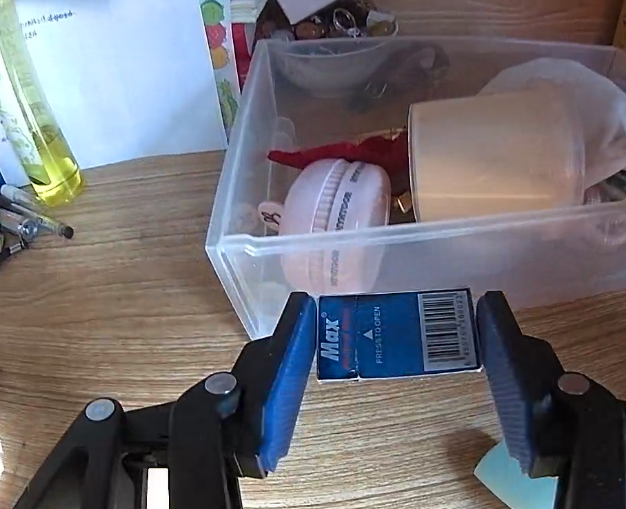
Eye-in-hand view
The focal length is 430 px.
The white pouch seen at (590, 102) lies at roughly 17.0 centimetres from the camera.
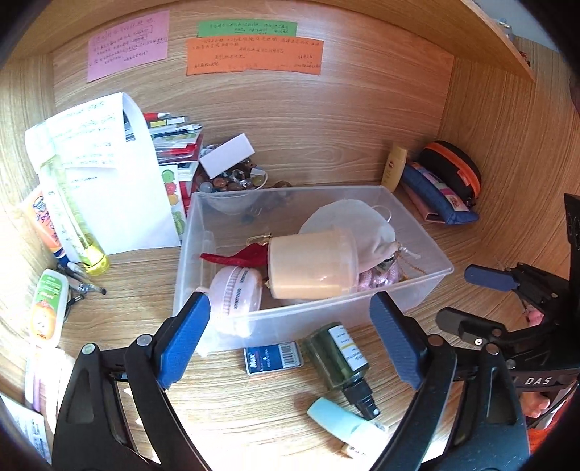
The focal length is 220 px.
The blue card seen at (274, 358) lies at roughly 17.8 centimetres from the camera.
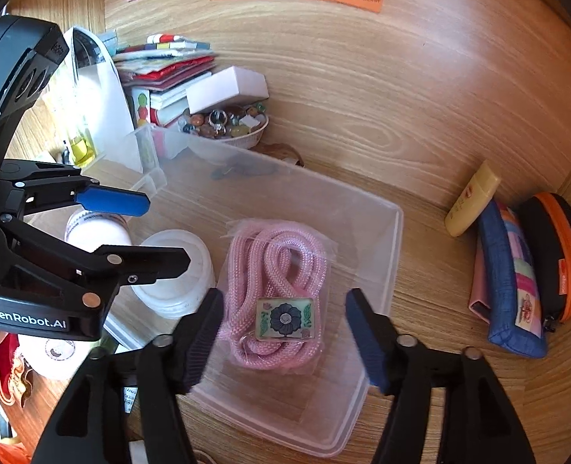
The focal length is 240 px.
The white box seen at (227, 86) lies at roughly 21.1 centimetres from the camera.
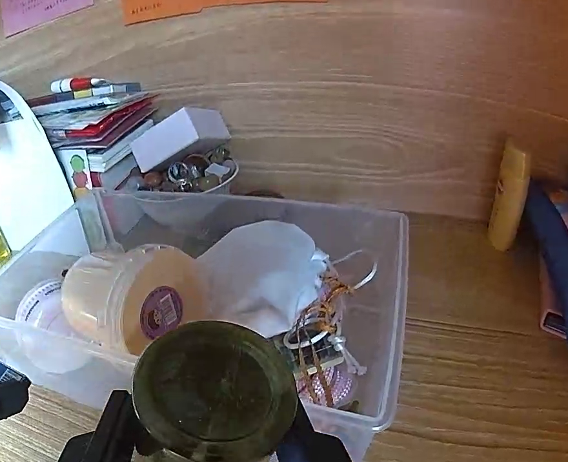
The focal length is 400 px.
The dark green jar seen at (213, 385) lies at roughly 8.9 centimetres from the camera.
